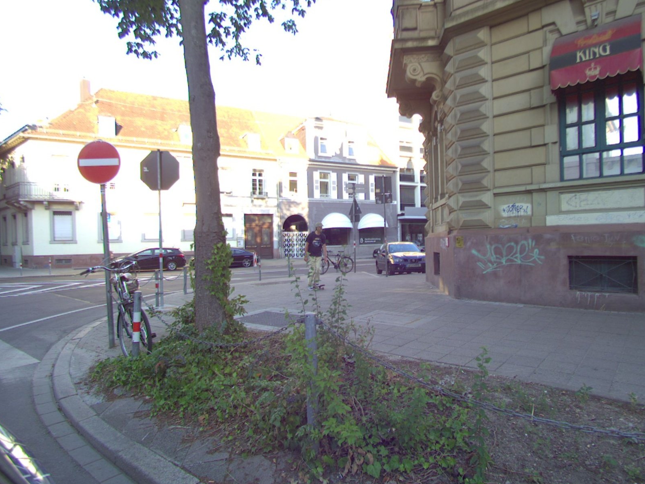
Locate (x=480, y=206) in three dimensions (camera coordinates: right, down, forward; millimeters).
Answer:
(2900, -625, 7354)

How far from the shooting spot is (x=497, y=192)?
7223mm

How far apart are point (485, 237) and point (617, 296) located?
214cm

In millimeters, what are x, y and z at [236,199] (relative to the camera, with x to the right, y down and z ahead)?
(-6818, -3261, 32254)

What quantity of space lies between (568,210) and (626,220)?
0.78m

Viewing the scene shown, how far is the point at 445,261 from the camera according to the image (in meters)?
8.65

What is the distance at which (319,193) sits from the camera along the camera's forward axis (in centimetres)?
3568

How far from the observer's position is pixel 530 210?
6.93m

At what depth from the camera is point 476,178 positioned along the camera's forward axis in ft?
24.0

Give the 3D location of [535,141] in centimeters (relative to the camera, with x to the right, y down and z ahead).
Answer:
(364, -166, 681)

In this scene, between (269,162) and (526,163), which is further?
(269,162)

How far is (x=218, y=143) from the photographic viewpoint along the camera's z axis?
4.69m

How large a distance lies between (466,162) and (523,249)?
1.84 metres

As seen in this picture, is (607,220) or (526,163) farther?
(526,163)

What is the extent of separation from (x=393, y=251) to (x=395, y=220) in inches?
864

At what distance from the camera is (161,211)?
29623 mm

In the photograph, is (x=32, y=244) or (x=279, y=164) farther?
(x=279, y=164)

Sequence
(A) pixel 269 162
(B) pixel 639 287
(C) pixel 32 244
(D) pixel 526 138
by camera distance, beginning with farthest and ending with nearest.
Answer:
(A) pixel 269 162 → (C) pixel 32 244 → (D) pixel 526 138 → (B) pixel 639 287

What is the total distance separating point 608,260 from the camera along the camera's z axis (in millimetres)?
6179

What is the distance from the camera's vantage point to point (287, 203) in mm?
34255

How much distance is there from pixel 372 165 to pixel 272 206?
35.2ft

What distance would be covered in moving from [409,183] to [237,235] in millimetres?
18438

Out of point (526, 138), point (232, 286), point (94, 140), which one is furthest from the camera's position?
point (526, 138)
